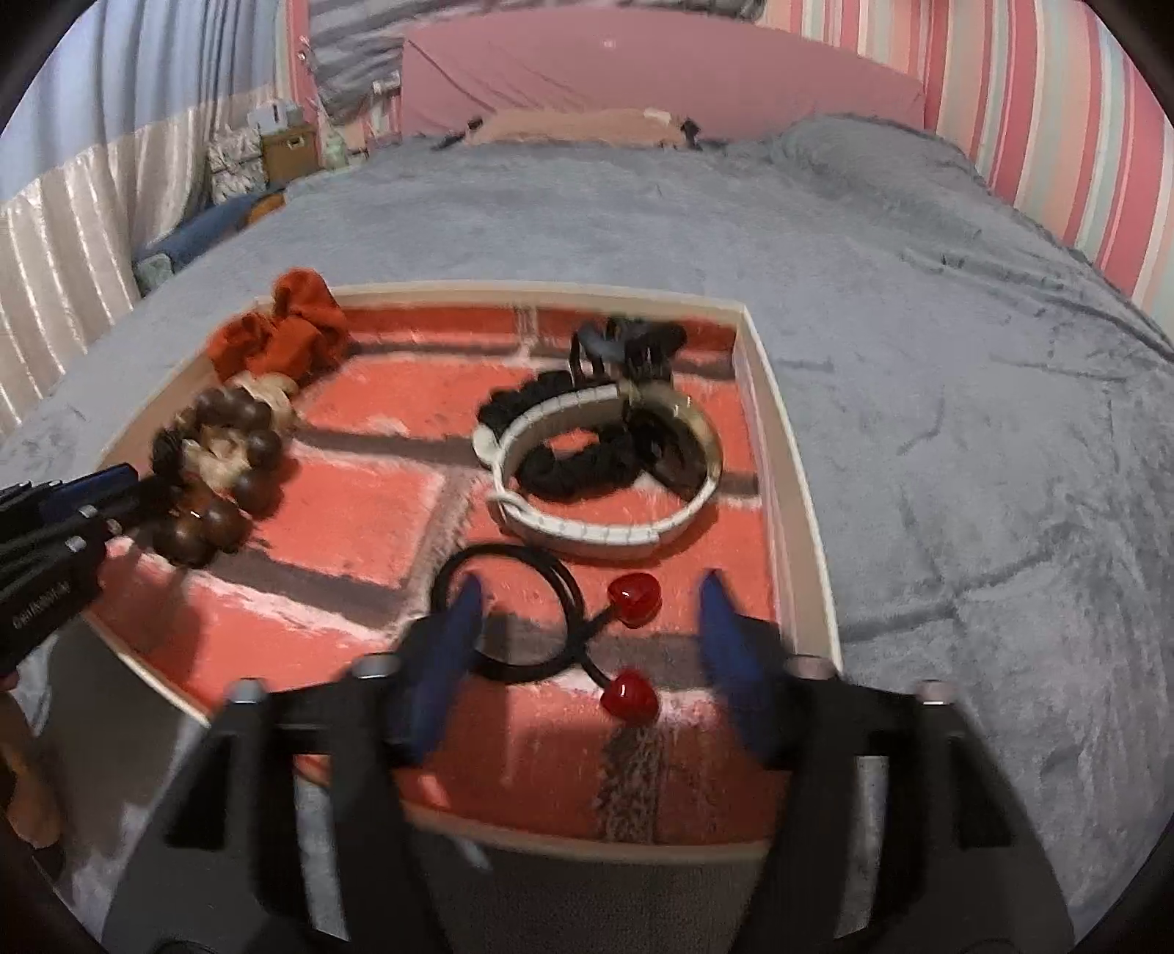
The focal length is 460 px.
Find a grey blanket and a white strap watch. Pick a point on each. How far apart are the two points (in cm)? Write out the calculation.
Grey blanket: at (939, 316), depth ≈ 32.3 cm
White strap watch: at (596, 405), depth ≈ 16.0 cm
Gap in the image plane ≈ 36.0 cm
Depth gap = 32.3 - 16.0 = 16.3 cm
Total distance = sqrt(gap in the image plane^2 + depth gap^2) = sqrt(36.0^2 + 16.3^2) = 39.5 cm
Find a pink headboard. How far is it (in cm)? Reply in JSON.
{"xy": [731, 97], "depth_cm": 109.4}
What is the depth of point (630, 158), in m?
0.799
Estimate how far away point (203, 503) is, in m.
0.141
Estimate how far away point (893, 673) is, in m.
0.118
